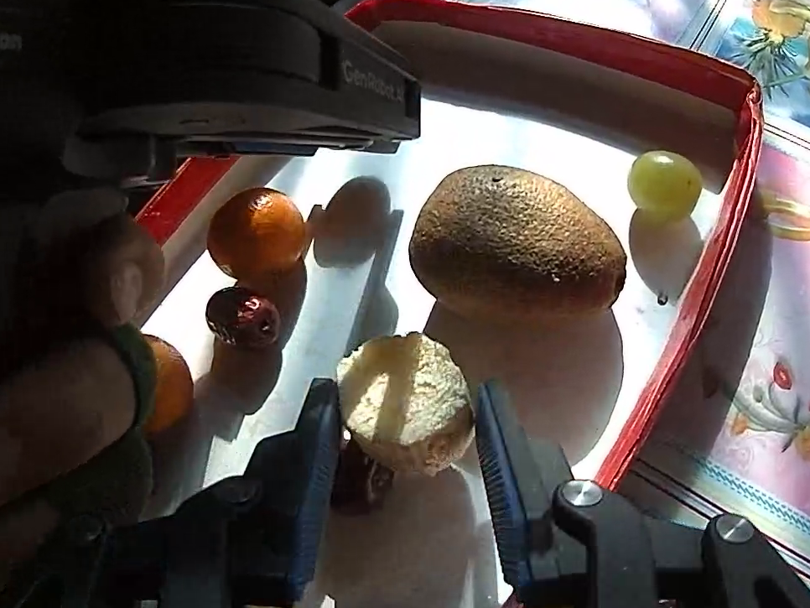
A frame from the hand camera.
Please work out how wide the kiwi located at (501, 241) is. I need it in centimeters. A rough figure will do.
Around 4cm.
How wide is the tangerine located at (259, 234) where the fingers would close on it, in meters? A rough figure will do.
Around 0.04m.
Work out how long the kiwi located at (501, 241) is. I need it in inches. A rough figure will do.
Around 2in.
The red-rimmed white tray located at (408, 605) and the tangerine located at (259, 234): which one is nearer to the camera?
The red-rimmed white tray.
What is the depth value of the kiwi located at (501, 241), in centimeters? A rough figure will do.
Around 13cm.
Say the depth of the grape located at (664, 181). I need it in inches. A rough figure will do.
Around 6in.
